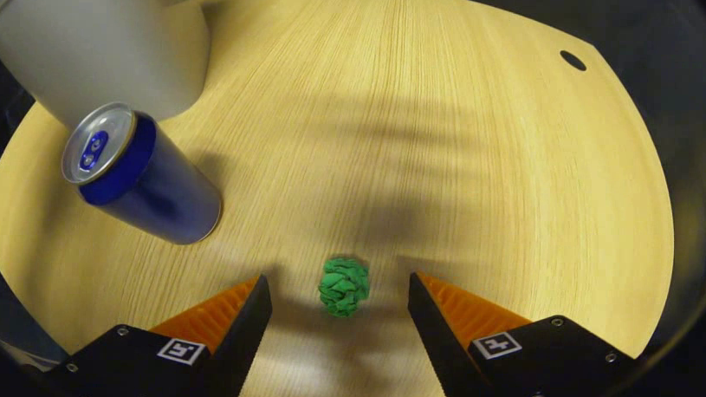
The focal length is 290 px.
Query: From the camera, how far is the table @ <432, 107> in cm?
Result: about 27.4 cm
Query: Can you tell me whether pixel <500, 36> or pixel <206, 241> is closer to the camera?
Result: pixel <206, 241>
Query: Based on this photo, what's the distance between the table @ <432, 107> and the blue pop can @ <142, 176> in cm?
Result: about 27.0 cm
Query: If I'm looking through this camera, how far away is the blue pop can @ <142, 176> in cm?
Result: about 11.7 cm
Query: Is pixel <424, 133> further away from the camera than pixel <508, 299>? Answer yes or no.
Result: yes
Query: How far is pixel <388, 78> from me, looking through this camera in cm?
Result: about 29.5 cm
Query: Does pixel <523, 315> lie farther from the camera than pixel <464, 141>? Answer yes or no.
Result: no
